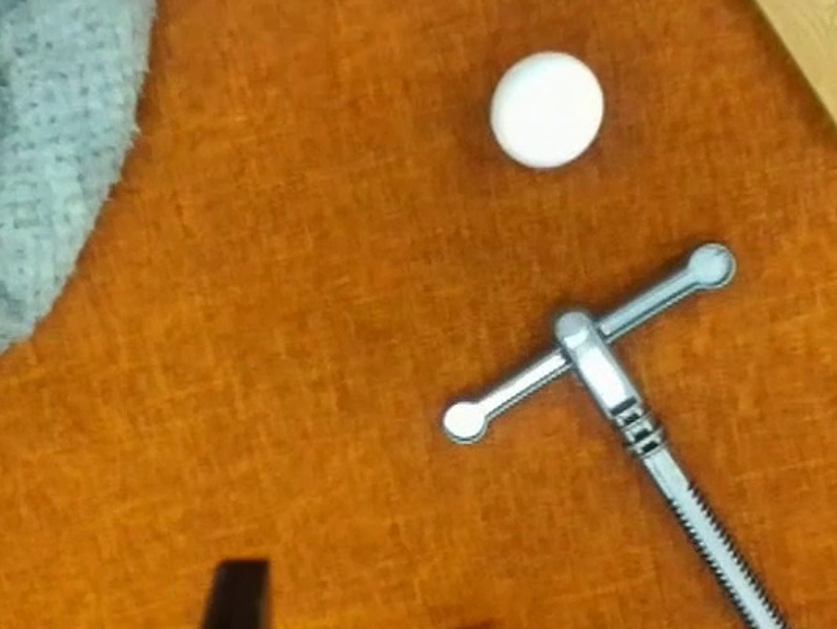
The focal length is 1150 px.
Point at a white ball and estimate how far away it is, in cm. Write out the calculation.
Position in the image: (547, 110)
Endpoints: (503, 152), (589, 67)
Span in pixels = sqrt((589 - 503)**2 + (152 - 67)**2) = 121 px
Real span ~ 3.6 cm
Distance from the camera = focal length * real span / span in pixels = 1150 * 3.6 / 121 = 34.2 cm
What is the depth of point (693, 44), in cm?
37.1
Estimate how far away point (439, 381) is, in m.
0.406
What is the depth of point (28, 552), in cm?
43.3
